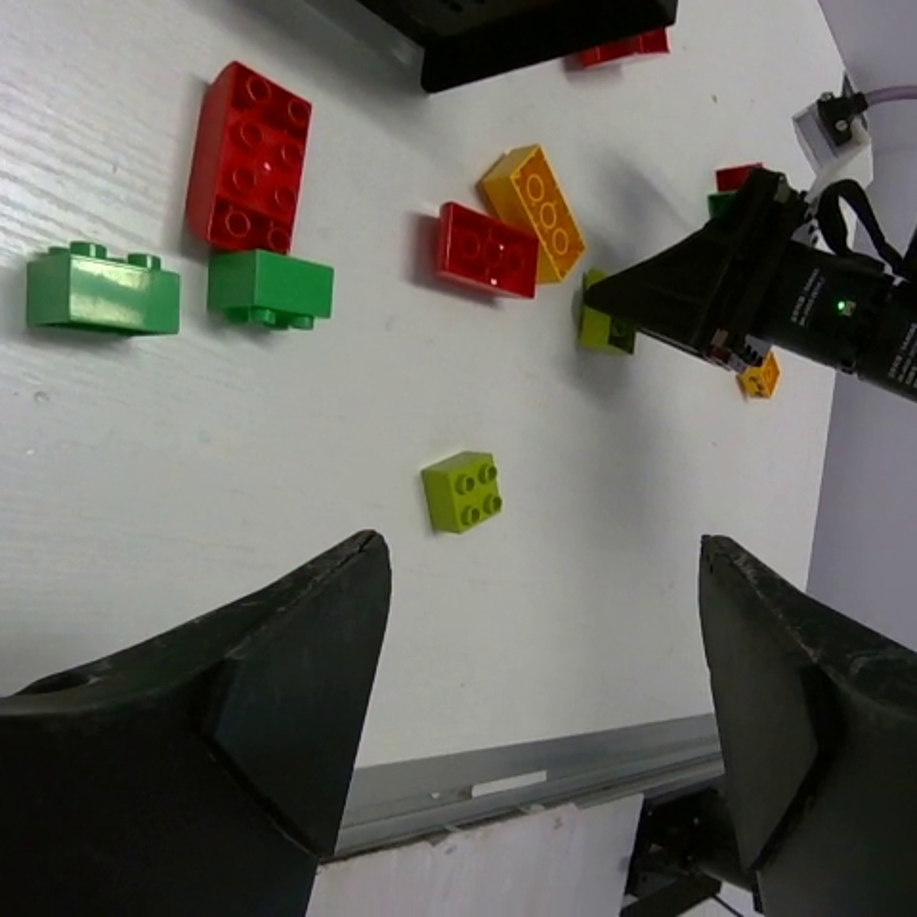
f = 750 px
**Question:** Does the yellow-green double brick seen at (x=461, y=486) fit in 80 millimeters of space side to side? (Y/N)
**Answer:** Y.

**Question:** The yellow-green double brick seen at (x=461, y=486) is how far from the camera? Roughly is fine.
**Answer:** 36 centimeters.

